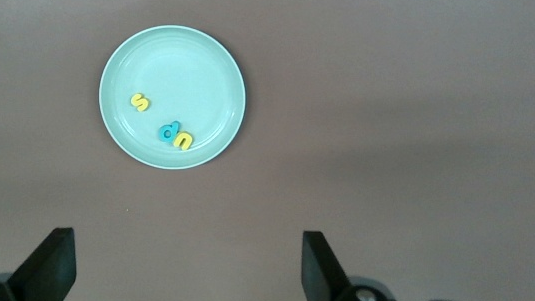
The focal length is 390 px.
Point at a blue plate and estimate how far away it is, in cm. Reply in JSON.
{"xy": [189, 79], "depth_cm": 54.0}
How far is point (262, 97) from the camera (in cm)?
54.7
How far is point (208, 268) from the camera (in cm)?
59.9
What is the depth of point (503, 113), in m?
0.544
